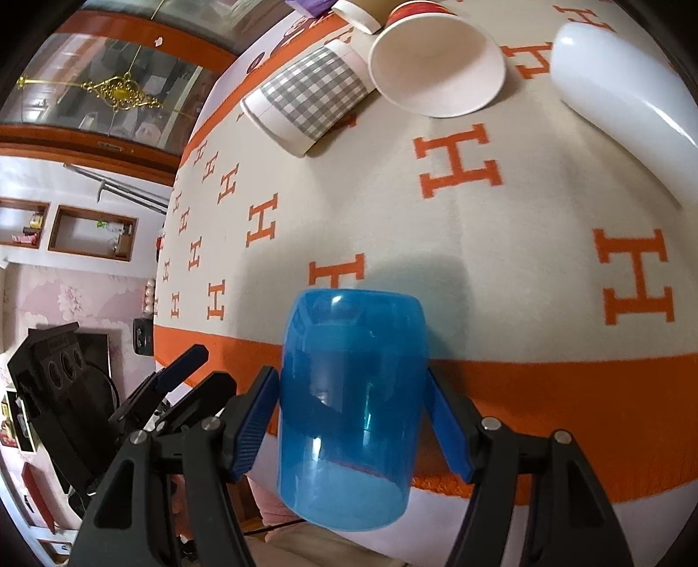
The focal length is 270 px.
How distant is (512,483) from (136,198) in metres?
1.636

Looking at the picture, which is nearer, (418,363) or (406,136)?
(418,363)

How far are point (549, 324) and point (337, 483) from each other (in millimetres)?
111

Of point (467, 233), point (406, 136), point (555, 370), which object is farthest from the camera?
point (406, 136)

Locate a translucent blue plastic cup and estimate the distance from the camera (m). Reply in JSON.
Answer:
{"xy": [349, 405], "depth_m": 0.093}

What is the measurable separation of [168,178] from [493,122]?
1.431 meters

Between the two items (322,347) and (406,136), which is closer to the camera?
(322,347)

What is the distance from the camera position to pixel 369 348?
0.095m

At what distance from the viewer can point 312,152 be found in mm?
194

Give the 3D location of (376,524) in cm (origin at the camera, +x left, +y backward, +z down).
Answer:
(-1.1, -8.2, 9.5)

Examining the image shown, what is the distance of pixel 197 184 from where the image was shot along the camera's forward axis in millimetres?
370

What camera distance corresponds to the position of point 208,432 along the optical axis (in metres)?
0.070

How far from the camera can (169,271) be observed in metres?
0.413

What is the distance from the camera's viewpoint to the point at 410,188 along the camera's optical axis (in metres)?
0.140

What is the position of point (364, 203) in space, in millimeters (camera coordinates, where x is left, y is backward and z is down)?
(-9, -158, -60)

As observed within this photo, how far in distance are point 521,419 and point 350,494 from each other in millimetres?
82

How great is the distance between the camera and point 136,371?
1192 mm

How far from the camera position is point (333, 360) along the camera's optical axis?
96 millimetres
